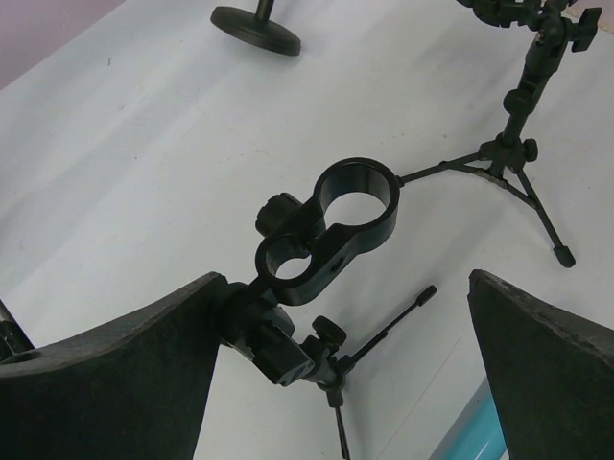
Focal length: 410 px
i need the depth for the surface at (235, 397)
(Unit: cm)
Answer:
38.2 cm
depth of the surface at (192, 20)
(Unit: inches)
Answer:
23.9 in
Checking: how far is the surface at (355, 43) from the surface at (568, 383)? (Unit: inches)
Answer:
20.9 in
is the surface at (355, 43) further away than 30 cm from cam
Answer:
yes
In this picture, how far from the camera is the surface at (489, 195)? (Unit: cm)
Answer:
41.3 cm
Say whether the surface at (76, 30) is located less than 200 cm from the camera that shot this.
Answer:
yes
